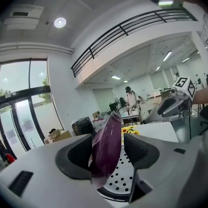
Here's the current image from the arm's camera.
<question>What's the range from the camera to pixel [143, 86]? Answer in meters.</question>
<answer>5.41</answer>
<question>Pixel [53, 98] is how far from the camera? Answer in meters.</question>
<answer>2.25</answer>
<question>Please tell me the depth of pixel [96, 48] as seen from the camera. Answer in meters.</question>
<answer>2.07</answer>
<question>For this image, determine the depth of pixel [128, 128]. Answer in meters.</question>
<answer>0.51</answer>
